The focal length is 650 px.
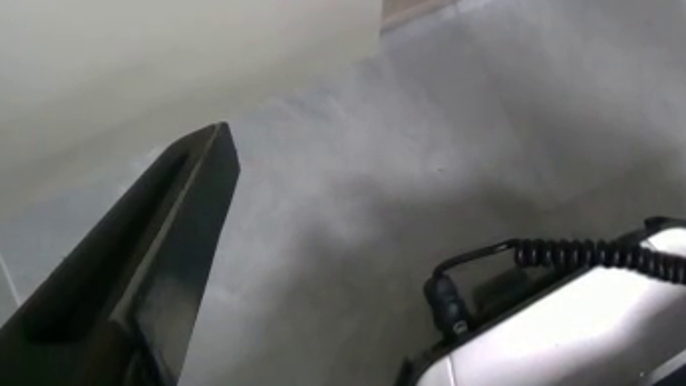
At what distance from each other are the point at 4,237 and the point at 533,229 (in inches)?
20.91

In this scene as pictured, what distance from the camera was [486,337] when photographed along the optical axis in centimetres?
46.4

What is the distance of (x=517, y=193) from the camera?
0.69 metres

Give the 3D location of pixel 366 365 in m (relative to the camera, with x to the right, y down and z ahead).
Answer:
(0.027, 0.177, 0.681)

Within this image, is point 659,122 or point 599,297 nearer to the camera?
point 599,297

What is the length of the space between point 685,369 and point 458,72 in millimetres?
379

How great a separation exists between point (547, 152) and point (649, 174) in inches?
4.74

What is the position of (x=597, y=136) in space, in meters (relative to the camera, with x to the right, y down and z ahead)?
(0.286, -0.063, 0.696)

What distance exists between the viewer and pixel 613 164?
0.69 meters

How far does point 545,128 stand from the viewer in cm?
69.7

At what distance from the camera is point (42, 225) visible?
0.68 m

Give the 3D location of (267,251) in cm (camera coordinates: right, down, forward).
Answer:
(-7.4, 6.0, 69.0)

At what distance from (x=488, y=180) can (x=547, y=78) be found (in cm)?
13.4

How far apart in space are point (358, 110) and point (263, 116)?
10.0cm

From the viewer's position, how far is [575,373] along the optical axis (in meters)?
0.47

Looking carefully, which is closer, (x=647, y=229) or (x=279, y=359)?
(x=647, y=229)

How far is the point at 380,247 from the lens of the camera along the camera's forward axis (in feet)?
2.27

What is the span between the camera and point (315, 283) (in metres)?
0.69

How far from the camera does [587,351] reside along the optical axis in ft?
1.54

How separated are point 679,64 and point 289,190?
1.527ft
